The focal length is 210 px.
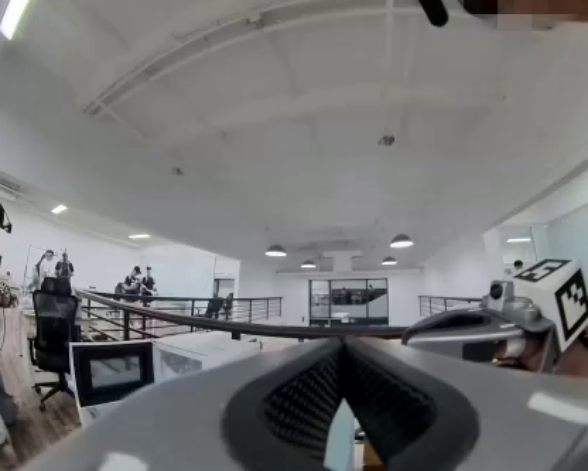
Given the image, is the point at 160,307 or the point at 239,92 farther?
the point at 160,307

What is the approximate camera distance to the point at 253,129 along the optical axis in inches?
121.40

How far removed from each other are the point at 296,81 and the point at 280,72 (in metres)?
0.215

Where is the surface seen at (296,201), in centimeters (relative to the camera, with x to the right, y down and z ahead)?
(4.1, -81.3, 505.7)

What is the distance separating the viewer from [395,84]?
80.56 inches

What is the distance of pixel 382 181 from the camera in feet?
13.035

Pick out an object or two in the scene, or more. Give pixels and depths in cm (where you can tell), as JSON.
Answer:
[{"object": "office chair", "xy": [54, 327]}, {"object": "microwave", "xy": [188, 355], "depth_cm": 77.9}, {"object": "open door", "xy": [110, 375]}]

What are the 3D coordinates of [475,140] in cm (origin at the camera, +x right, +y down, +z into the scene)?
(284.7, -157.3, 245.4)

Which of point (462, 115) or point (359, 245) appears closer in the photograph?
point (462, 115)

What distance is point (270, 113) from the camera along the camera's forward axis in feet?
9.115

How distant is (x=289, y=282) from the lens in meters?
8.547

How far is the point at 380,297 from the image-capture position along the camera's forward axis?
7258 mm

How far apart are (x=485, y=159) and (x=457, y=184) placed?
100.8 cm

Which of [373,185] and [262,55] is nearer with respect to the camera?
[262,55]

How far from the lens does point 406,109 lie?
2.356m

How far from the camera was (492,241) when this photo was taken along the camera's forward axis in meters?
2.957

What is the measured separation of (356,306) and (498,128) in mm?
7051

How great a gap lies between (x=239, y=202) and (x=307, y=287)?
456.7 centimetres
